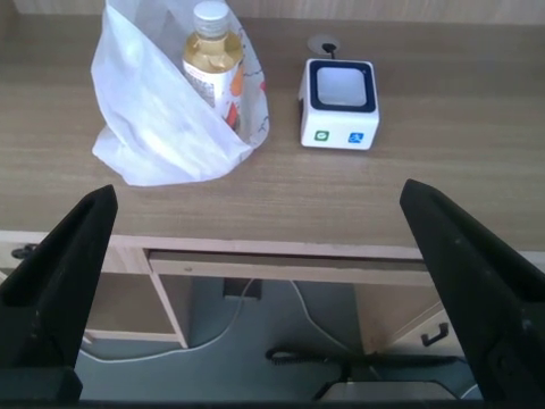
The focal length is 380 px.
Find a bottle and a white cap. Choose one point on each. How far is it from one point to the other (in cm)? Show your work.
Bottle: at (214, 47), depth ~ 41.1 cm
White cap: at (206, 18), depth ~ 38.9 cm
Gap in the image plane ~ 2.2 cm
Depth gap = 41.1 - 38.9 = 2.2 cm
Total distance = sqrt(gap in the image plane**2 + depth gap**2) = sqrt(2.2**2 + 2.2**2) = 3.1 cm
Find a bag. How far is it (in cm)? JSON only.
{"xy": [168, 143], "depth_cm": 44.3}
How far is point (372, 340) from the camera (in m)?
0.999
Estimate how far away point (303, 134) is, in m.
0.513
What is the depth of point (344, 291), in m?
1.181
